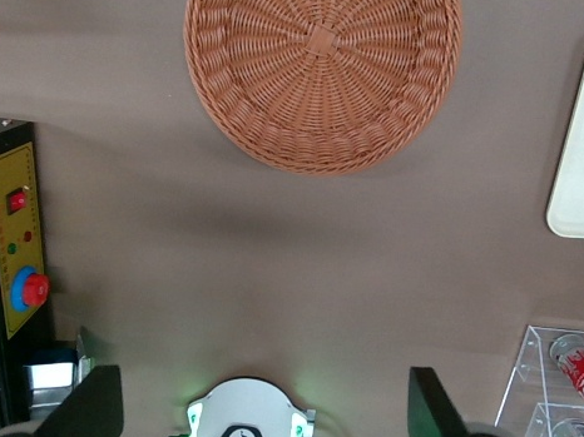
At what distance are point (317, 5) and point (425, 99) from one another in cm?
15.9

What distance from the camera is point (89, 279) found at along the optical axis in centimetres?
69.9

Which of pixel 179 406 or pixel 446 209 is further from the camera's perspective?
pixel 179 406

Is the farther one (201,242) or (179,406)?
(179,406)

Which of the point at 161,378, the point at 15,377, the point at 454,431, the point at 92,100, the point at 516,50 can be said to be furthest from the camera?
the point at 161,378

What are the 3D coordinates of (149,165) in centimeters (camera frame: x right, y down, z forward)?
(-18.3, -6.8, 63.1)

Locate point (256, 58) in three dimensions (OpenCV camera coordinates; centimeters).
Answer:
(-4.1, -18.6, 56.3)

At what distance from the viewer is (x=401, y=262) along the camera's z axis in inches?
26.36

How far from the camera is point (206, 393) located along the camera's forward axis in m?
0.773

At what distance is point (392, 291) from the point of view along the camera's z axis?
687mm

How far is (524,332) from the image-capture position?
70.5 cm

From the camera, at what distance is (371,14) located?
0.539m

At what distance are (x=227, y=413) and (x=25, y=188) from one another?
402mm

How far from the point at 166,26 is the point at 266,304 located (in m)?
0.389

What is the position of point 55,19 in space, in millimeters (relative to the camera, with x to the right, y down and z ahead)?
(-274, -231, 568)

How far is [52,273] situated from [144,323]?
14.8 cm

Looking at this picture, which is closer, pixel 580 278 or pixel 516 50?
pixel 516 50

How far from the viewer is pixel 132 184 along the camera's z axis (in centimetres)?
64.2

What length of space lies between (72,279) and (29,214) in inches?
4.83

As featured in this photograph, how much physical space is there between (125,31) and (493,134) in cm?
45.9

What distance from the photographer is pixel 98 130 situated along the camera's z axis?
0.617m

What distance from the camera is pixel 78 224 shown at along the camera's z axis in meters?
0.667

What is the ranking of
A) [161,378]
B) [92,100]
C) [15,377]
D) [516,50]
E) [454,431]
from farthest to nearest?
[161,378]
[15,377]
[92,100]
[516,50]
[454,431]
